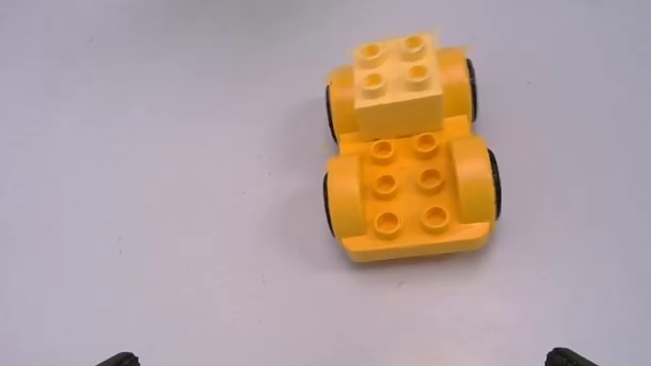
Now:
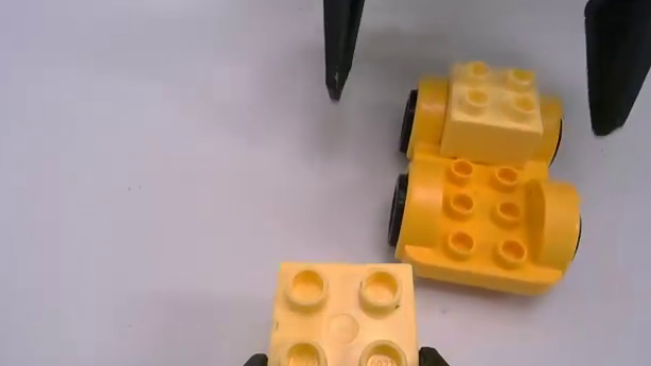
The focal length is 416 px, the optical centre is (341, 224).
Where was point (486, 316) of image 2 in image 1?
[439, 279]
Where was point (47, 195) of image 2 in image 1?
[55, 273]
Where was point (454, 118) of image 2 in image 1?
[357, 106]
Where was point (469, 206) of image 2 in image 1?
[392, 184]
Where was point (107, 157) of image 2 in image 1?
[94, 225]
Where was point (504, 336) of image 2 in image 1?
[458, 293]
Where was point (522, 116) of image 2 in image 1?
[419, 84]
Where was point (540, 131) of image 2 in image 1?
[440, 92]
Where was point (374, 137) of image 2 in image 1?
[314, 134]
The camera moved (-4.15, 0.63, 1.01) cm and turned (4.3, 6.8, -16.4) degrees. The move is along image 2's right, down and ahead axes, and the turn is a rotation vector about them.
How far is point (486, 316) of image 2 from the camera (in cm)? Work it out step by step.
In image 1: (439, 279)
Lens distortion: small
Corrected for the turn = (439, 279) rotated by (-4.3, -6.8, 16.4) degrees = (366, 328)
Parallax in x = 366 − 486 = -120 px
Pixels from centre = 366 − 341 = 25 px
Depth = (focal length × move right − pixels from centre × move ahead) ÷ parallax = (416 × (-4.15) − 25 × 1.01) ÷ (-120) = (-1726.4 − 25.25) ÷ (-120) = -1751.65 ÷ (-120) = 14.6 cm
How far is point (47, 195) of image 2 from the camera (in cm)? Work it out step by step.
In image 1: (55, 273)
Lens distortion: small
Corrected for the turn = (55, 273) rotated by (-4.3, -6.8, 16.4) degrees = (-33, 212)
Parallax in x = -33 − 47 = -80 px
Pixels from centre = -33 − 341 = -374 px
Depth = (focal length × move right − pixels from centre × move ahead) ÷ parallax = (416 × (-4.15) − (-374) × 1.01) ÷ (-80) = (-1726.4 − (-377.74)) ÷ (-80) = -1348.66 ÷ (-80) = 16.9 cm
